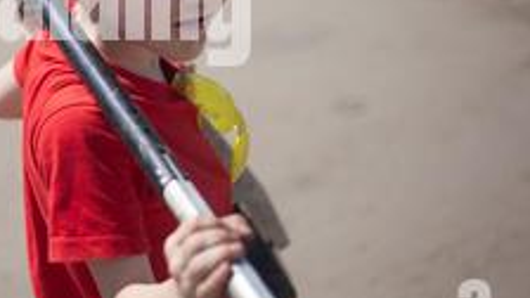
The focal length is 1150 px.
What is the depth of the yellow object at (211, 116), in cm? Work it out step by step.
Edge pixels: (180, 72), (241, 176)
Real size ≈ 17.1 cm
Size in pixels = √((241 - 180)² + (176 - 72)²) = 121 px
Depth = focal length · real size / size in pixels = 1150 · 17.1 / 121 = 162.5 cm
